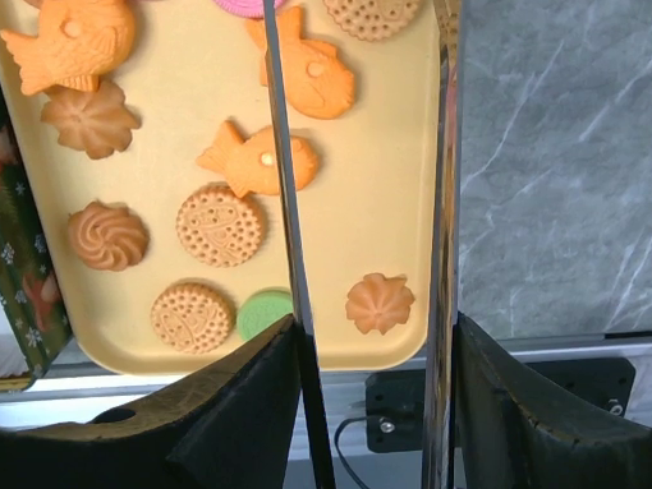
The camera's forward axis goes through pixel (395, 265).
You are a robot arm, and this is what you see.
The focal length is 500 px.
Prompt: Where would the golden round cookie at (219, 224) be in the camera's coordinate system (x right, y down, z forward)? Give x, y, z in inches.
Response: (-3.9, -0.9, 11.2)

